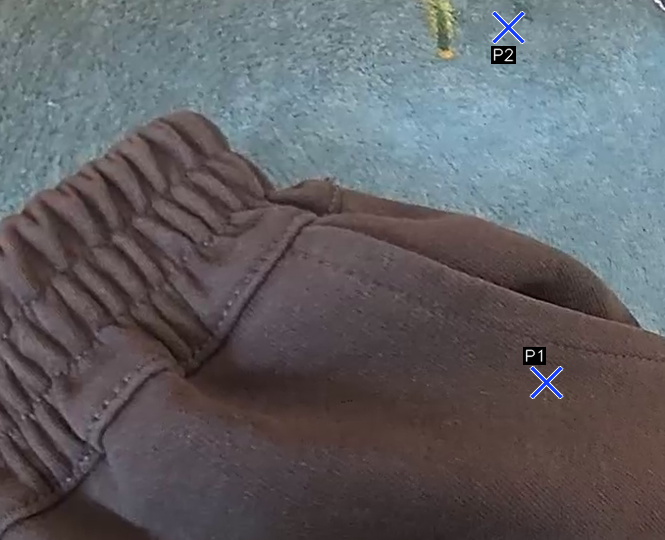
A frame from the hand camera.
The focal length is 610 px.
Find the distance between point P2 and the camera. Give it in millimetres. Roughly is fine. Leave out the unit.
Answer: 211
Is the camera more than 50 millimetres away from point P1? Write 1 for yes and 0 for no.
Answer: 1
